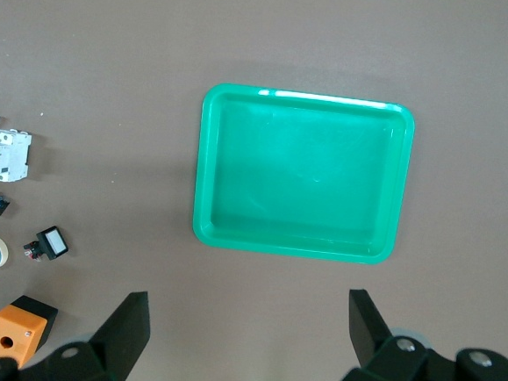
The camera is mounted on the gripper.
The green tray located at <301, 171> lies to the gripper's right.
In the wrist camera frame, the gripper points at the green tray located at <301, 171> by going up.
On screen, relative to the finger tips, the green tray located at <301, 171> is higher.
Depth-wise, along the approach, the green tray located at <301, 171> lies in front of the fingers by 40.6 cm.
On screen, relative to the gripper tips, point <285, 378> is lower.
